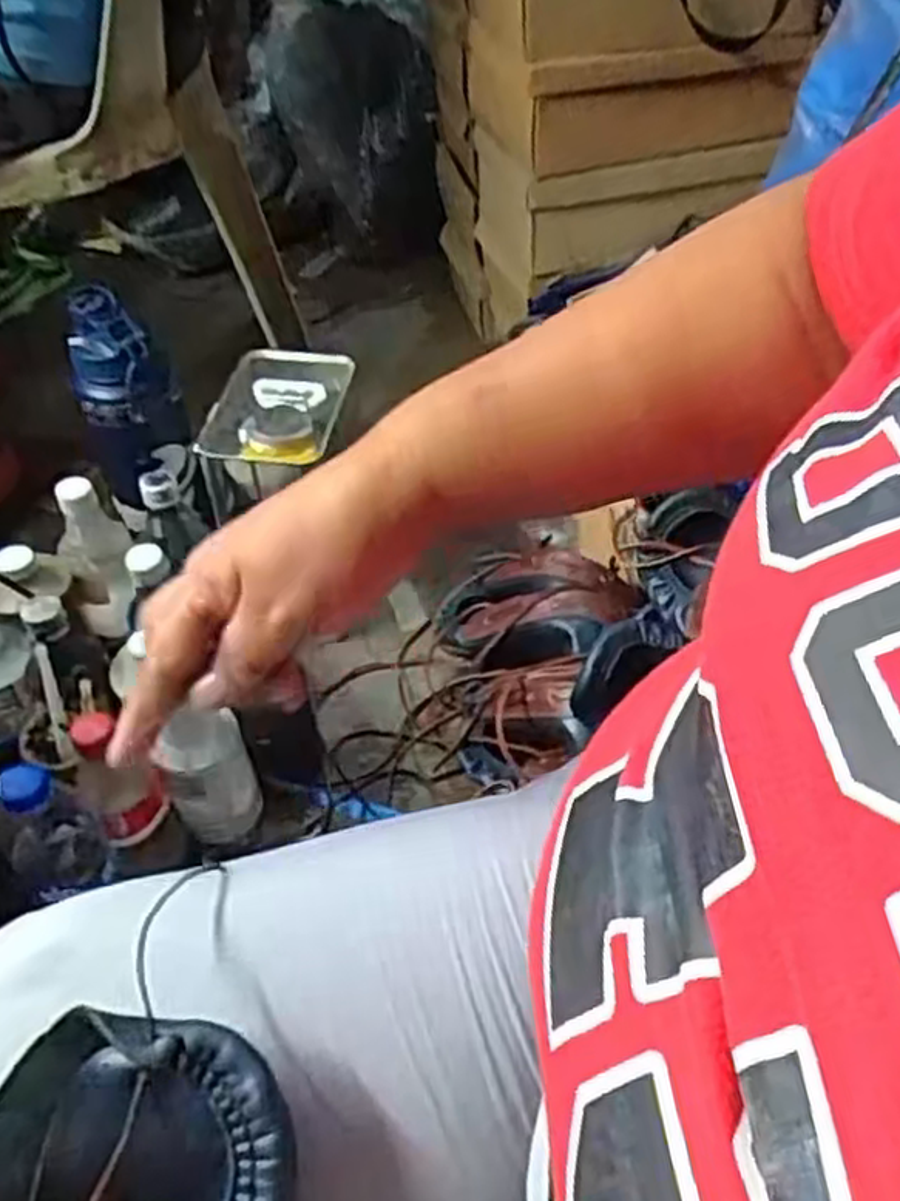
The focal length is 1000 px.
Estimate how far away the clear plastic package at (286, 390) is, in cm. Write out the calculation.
Opposite edges: (198, 453), (355, 363)
True size ≈ 15.9 cm
Apparent size = √((355 − 198)² + (453 − 363)²) = 181 px
Depth = focal length × true size / apparent size = 1000 × 15.9 / 181 = 87.8 cm
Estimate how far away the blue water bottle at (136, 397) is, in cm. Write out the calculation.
Opposite edges: (69, 292), (142, 510)
True size ≈ 20.6 cm
Apparent size = √((142 − 69)² + (510 − 292)²) = 230 px
Depth = focal length × true size / apparent size = 1000 × 20.6 / 230 = 89.6 cm
